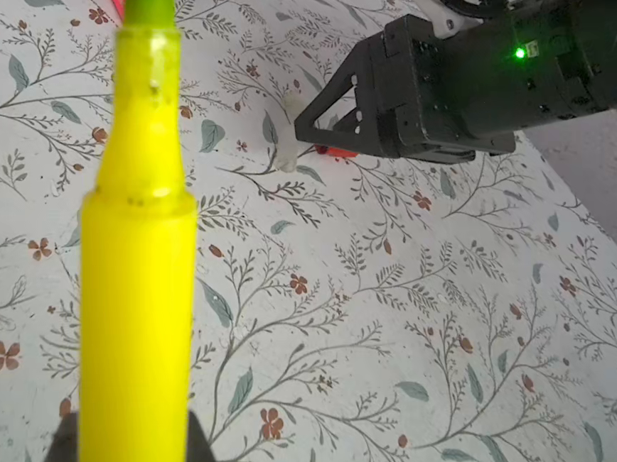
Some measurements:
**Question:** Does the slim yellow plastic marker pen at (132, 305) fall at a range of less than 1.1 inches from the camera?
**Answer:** Nope.

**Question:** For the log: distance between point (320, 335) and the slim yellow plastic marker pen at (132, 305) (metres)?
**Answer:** Estimated: 0.283 metres.

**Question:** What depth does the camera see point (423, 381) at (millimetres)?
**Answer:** 376 millimetres, roughly.

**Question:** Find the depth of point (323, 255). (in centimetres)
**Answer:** Approximately 36.9 centimetres.

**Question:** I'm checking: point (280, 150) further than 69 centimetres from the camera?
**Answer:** Nope.

